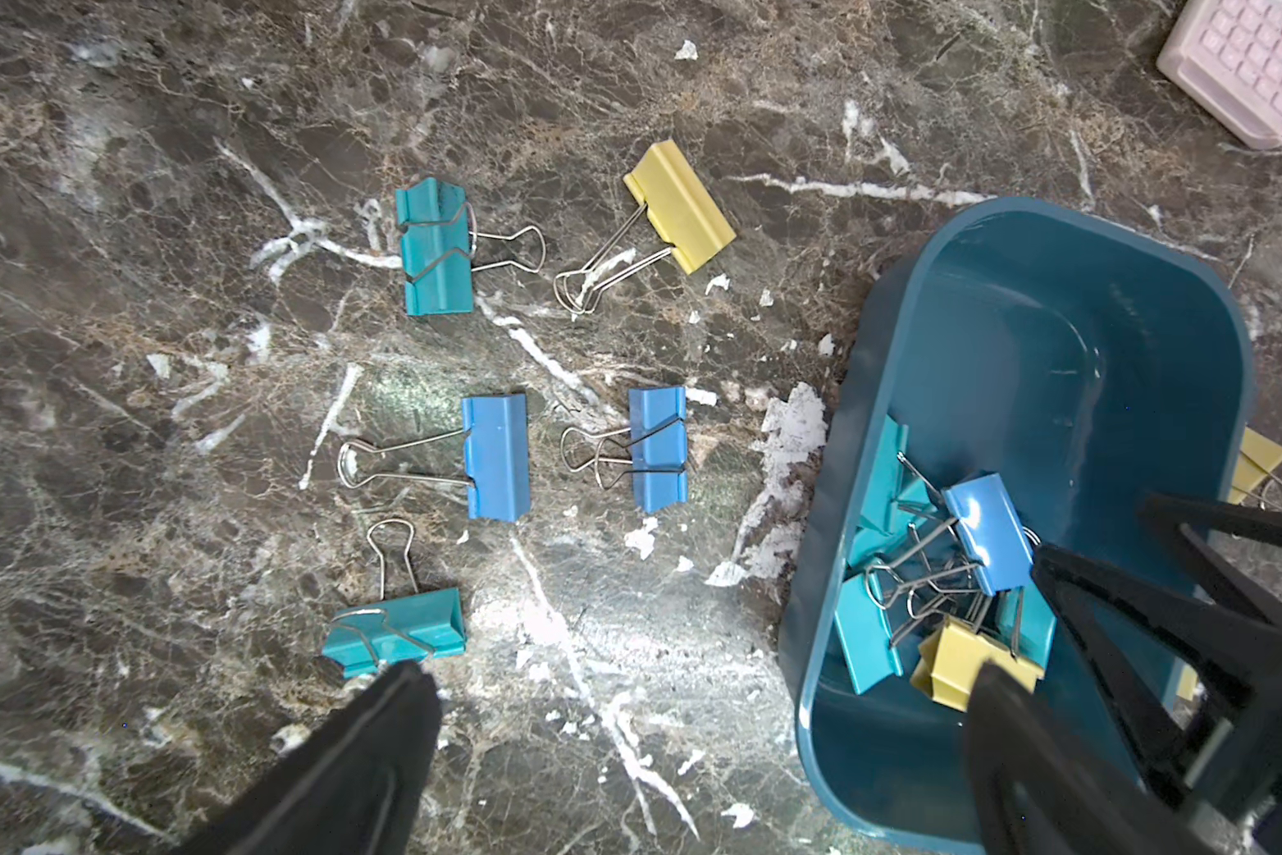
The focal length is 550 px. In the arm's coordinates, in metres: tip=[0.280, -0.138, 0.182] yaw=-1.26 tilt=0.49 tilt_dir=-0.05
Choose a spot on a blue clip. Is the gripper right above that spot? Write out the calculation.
Blue clip: at (995, 542)
Spot straight below the gripper: (630, 493)
Error right in the picture ≈ 0.171 m
Error up in the picture ≈ -0.024 m
Picture right, in the arm's axes = (cos(yaw), sin(yaw)) = (cos(-1.26), sin(-1.26)) = (0.306, -0.952)
Picture up, in the arm's axes = (-sin(yaw), cos(yaw)) = (0.952, 0.306)
Move = error right × picture right + error up × picture up = 0.171 × (0.306, -0.952) + (-0.024) × (0.952, 0.306) = (0.029, -0.170) m
Goal = tip + move = (0.280, -0.138) + (0.029, -0.170) = (0.309, -0.308) m
Length of the move = √(0.029² + (-0.170)²) = 0.172 m
Lined up (within 0.02 m)? 0.172 ≥ 0.02, so no
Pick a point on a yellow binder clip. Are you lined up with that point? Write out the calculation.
Yellow binder clip: at (689, 221)
Spot straight below the gripper: (630, 493)
Error right in the picture ≈ 0.025 m
Error up in the picture ≈ 0.114 m
Picture right, in the arm's axes = (cos(yaw), sin(yaw)) = (cos(-1.26), sin(-1.26)) = (0.306, -0.952)
Picture up, in the arm's axes = (-sin(yaw), cos(yaw)) = (0.952, 0.306)
Move = error right × picture right + error up × picture up = 0.025 × (0.306, -0.952) + 0.114 × (0.952, 0.306) = (0.116, 0.011) m
Goal = tip + move = (0.280, -0.138) + (0.116, 0.011) = (0.396, -0.127) m
Length of the move = √(0.116² + 0.011²) = 0.117 m
Lined up (within 0.02 m)? 0.117 ≥ 0.02, so no
